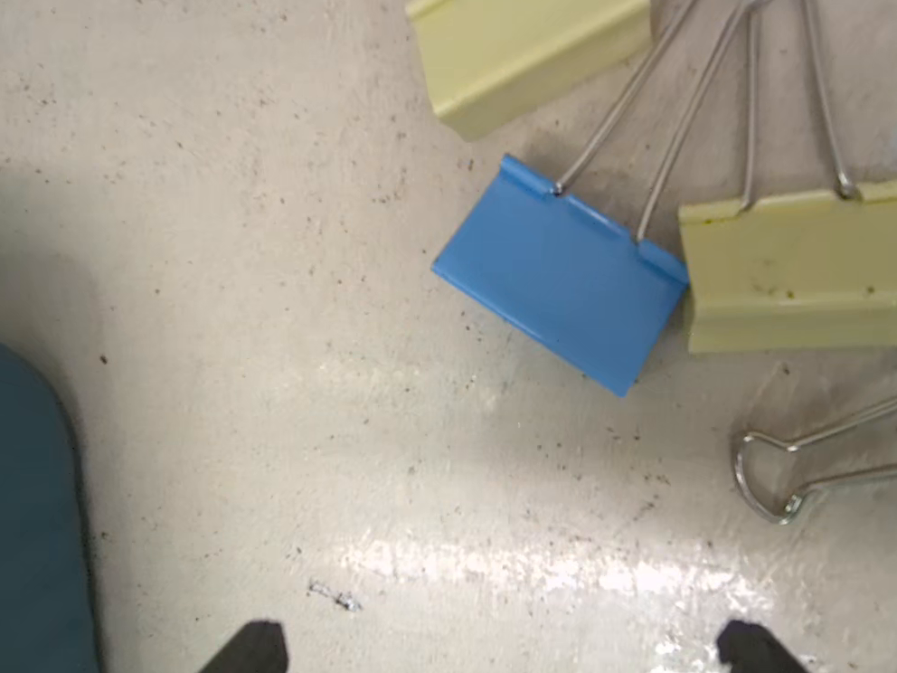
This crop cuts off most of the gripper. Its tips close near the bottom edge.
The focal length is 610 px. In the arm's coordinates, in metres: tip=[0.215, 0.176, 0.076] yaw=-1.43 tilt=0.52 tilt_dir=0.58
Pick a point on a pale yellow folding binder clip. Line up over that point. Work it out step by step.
Pale yellow folding binder clip: pixel (834, 267)
Spot straight below the gripper: (564, 526)
Error right in the image ≈ 0.057 m
Error up in the image ≈ 0.061 m
Image right, in the arm's axes = (cos(yaw), sin(yaw)) = (cos(-1.43), sin(-1.43)) = (0.140, -0.990)
Image up, in the arm's axes = (-sin(yaw), cos(yaw)) = (0.990, 0.140)
Move = error right * image right + error up * image up = 0.057 * (0.140, -0.990) + 0.061 * (0.990, 0.140) = (0.068, -0.048) m
Goal = tip + move = (0.215, 0.176) + (0.068, -0.048) = (0.283, 0.128) m
Distance to move = sqrt(0.068^2 + (-0.048)^2) = 0.083 m
Lined up before moving (within 0.02 m)? 0.083 >= 0.02, so no
